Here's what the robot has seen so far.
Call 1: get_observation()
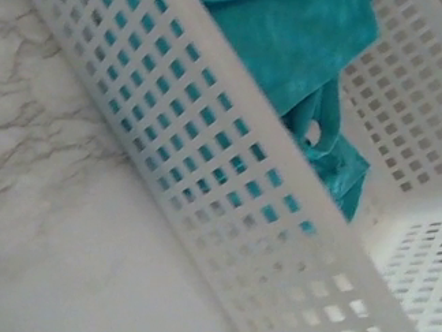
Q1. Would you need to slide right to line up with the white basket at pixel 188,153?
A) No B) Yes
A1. A

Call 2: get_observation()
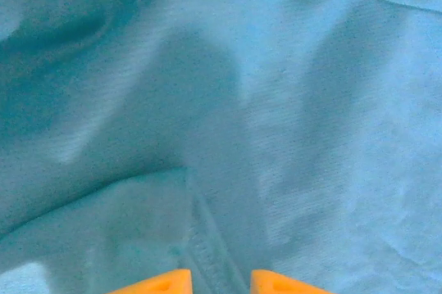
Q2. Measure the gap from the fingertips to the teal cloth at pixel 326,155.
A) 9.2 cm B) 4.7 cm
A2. A

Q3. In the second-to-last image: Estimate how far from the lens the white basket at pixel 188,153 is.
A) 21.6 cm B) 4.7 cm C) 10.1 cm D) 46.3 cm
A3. A

